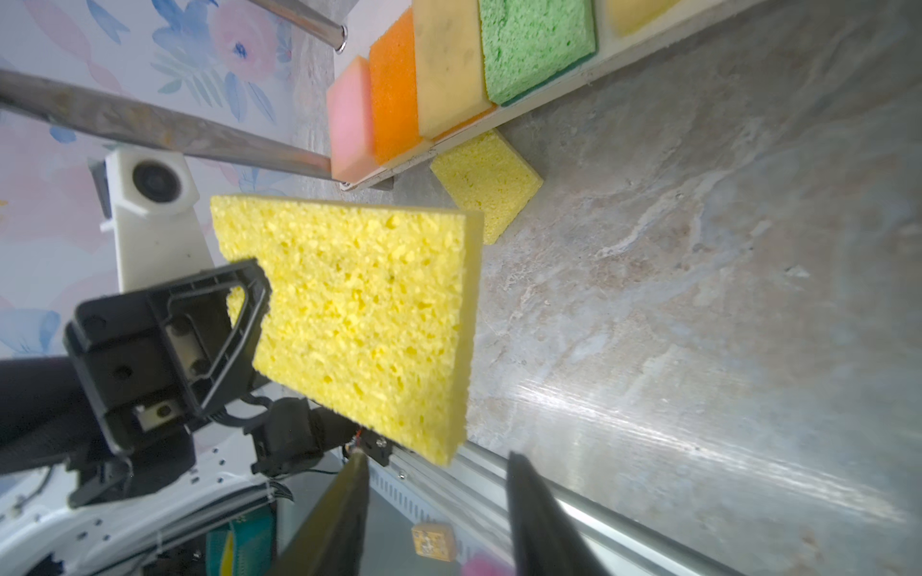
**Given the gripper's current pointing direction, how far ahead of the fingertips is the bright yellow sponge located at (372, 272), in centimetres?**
3 centimetres.

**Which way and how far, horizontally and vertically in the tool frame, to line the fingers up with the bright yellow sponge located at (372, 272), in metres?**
Left 0.02 metres and up 0.05 metres.

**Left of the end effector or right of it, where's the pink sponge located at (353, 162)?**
Left.

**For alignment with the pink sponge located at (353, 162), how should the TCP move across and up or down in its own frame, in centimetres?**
Left 10 centimetres and up 5 centimetres.

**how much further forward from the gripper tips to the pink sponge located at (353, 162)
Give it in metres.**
0.31 metres.

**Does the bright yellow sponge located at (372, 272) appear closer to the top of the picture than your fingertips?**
Yes.

